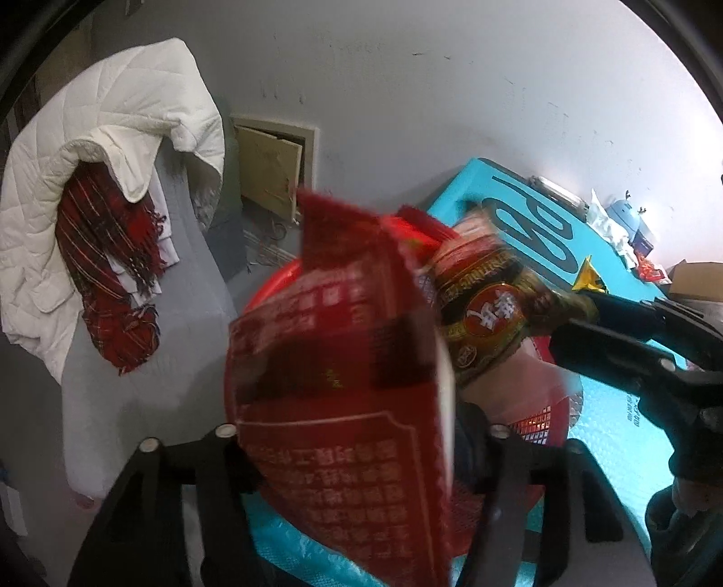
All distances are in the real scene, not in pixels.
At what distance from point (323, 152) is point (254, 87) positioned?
0.347 m

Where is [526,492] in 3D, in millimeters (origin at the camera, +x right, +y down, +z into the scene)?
(40, 45, 46)

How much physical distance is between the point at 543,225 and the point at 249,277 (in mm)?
1115

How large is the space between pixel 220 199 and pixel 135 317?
21.38 inches

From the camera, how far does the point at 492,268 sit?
10.9 cm

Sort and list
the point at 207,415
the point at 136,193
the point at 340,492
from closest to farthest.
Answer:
1. the point at 340,492
2. the point at 136,193
3. the point at 207,415

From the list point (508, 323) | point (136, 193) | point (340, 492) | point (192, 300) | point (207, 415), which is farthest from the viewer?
point (192, 300)

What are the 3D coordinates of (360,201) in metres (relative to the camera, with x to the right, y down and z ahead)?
(0.002, -0.309, 0.783)

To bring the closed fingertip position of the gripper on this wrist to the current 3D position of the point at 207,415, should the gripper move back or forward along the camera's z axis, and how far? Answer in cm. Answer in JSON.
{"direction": "forward", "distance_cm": 26.7}

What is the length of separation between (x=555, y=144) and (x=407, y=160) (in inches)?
14.40

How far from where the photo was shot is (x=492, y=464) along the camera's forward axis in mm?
62

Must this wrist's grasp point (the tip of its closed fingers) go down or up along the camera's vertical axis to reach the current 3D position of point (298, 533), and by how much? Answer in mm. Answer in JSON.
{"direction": "down", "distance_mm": 86}

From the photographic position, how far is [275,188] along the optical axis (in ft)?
2.789

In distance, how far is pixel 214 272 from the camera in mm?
495

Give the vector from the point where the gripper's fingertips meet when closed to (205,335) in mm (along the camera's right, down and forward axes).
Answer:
(-290, 21, 332)

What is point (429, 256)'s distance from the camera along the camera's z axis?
126 mm

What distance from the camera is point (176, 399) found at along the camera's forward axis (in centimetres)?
39.3

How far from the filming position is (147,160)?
28.9cm

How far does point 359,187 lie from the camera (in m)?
0.750

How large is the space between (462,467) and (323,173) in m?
0.847

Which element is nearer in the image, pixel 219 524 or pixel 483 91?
pixel 219 524

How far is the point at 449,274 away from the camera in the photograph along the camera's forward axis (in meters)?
0.118

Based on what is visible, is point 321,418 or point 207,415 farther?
point 207,415

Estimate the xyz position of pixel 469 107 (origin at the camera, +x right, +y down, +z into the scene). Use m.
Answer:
(0.236, -0.429, 0.453)

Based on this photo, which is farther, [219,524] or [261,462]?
[261,462]

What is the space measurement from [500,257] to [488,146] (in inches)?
21.88

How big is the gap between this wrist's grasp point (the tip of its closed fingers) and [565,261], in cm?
34.8
